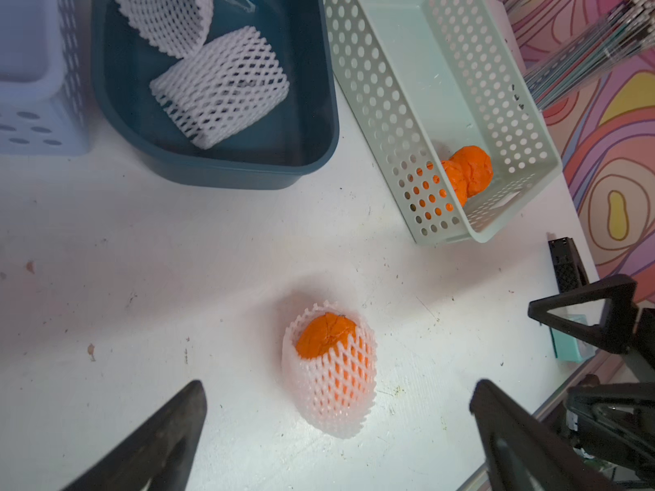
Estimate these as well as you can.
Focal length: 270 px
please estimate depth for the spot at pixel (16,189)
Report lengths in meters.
Around 0.190 m.
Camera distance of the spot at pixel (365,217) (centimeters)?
Maybe 30.8 cm.
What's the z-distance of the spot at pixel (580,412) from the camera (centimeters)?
Its depth is about 16.7 cm.
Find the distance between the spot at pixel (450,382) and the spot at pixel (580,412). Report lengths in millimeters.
Somewhere around 156 mm.
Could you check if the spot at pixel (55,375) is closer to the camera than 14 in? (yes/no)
yes
